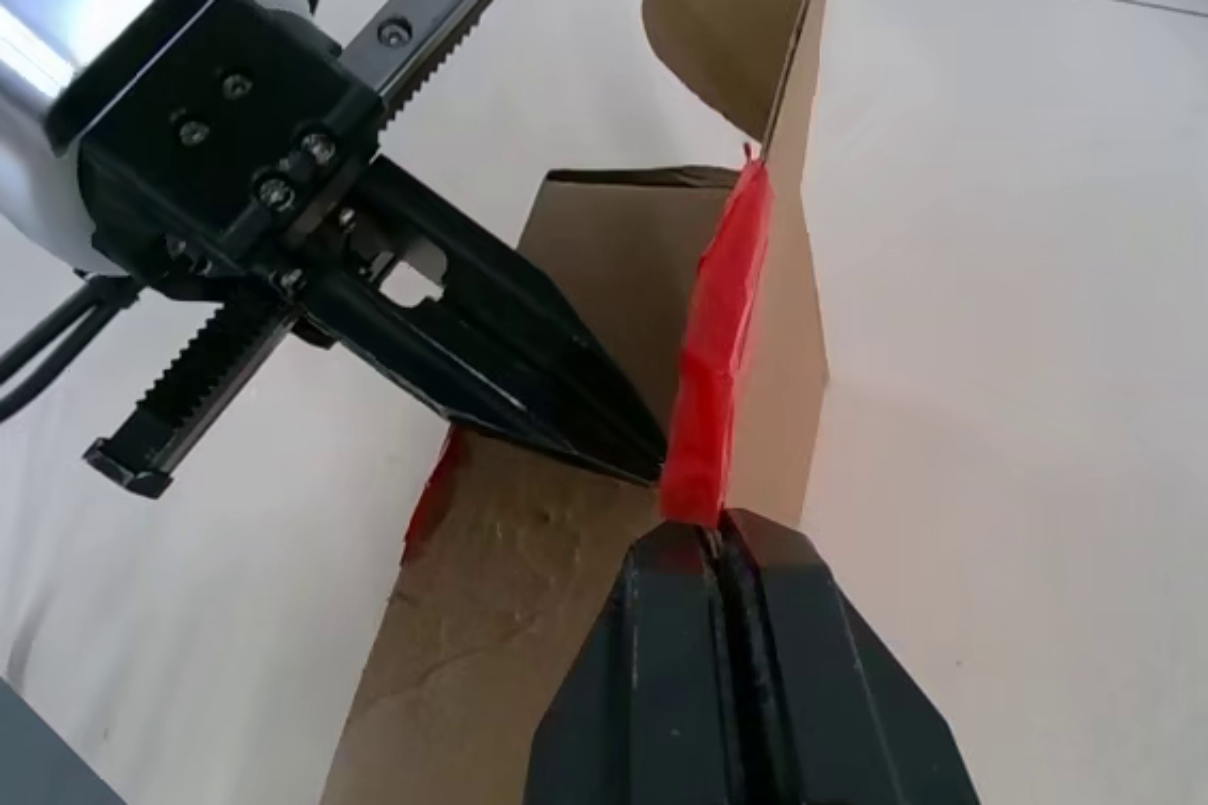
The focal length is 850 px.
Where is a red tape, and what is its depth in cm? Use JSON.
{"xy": [716, 355], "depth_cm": 9.5}
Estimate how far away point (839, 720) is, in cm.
6.1
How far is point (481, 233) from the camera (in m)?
0.15
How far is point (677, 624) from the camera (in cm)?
6.8
